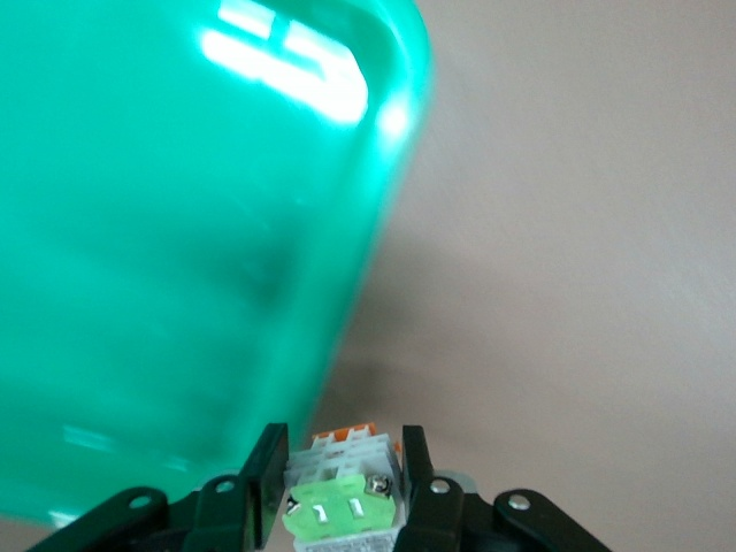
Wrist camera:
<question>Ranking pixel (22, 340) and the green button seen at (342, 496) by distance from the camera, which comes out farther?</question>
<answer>pixel (22, 340)</answer>
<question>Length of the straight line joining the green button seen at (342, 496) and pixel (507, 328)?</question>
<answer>approx. 120 mm</answer>
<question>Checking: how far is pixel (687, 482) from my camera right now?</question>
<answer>approx. 256 mm</answer>
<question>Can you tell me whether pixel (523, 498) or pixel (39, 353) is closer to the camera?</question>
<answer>pixel (523, 498)</answer>
